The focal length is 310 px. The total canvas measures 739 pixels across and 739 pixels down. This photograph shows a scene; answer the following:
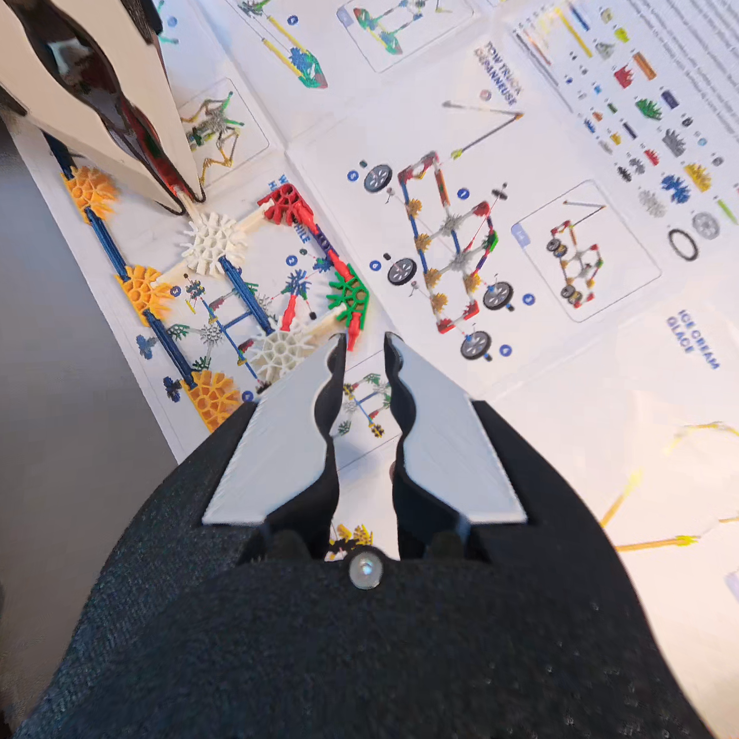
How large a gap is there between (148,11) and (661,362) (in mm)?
318

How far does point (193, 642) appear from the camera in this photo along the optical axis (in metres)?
0.043

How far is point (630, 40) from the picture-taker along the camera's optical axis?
0.576 ft

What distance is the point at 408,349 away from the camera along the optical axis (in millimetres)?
122

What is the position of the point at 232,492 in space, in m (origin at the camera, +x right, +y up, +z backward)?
(-0.030, -0.027, -0.068)

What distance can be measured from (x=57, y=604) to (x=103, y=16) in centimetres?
29.2

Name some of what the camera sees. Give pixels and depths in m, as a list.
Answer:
- green connector [350, 294]: 0.177 m
- short red rod [354, 331]: 0.172 m

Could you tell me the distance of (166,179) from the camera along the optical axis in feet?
0.598

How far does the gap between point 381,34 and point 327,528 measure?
289 mm

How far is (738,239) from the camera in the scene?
0.536 ft

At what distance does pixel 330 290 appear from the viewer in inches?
7.06

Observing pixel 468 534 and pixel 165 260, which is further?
pixel 165 260

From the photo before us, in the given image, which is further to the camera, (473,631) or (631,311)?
(631,311)

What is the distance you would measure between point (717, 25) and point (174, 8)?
1.055 ft

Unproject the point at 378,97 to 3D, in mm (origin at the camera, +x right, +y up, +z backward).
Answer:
(5, 162, -184)

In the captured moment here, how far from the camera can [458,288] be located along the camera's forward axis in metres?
0.174

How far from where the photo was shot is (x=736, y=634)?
0.484 feet

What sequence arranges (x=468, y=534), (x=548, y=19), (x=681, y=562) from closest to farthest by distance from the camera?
(x=468, y=534) < (x=681, y=562) < (x=548, y=19)
